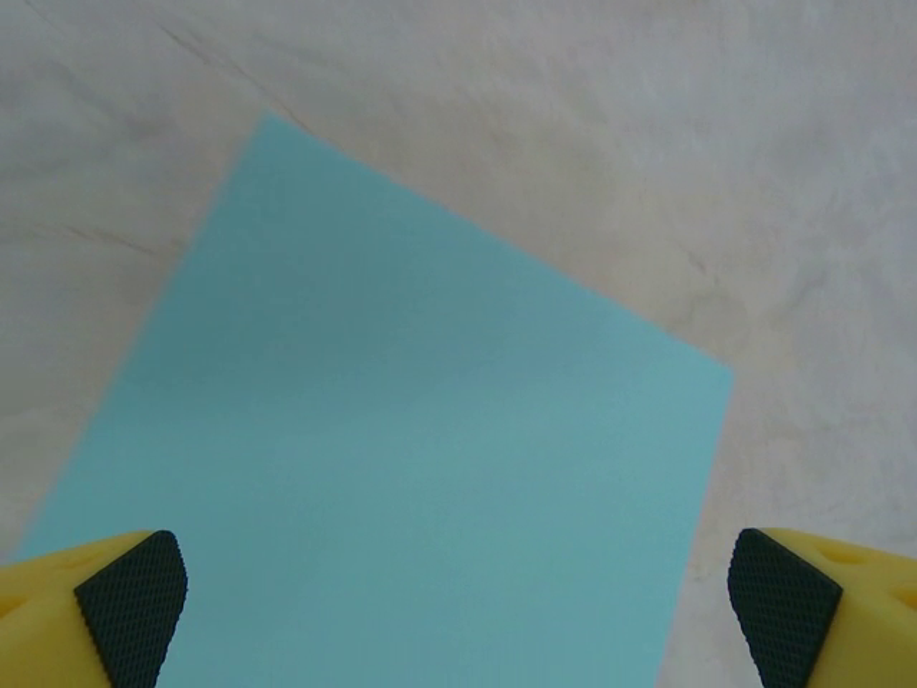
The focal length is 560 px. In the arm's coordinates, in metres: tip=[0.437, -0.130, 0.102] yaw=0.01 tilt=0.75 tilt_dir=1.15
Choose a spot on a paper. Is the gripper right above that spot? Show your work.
Paper: at (421, 459)
Spot straight below the gripper: (357, 521)
Error right in the image ≈ 0.019 m
Error up in the image ≈ 0.018 m
Image right, in the arm's axes = (cos(yaw), sin(yaw)) = (cos(0.01), sin(0.01)) = (1.000, 0.010)
Image up, in the arm's axes = (-sin(yaw), cos(yaw)) = (-0.010, 1.000)
Move = error right · image right + error up · image up = 0.019 · (1.000, 0.010) + 0.018 · (-0.010, 1.000) = (0.019, 0.018) m
Target = tip + move = (0.437, -0.130) + (0.019, 0.018) = (0.456, -0.112) m
Length of the move = √(0.019² + 0.018²) = 0.026 m
Lined up (within 0.02 m)? 0.026 ≥ 0.02, so no
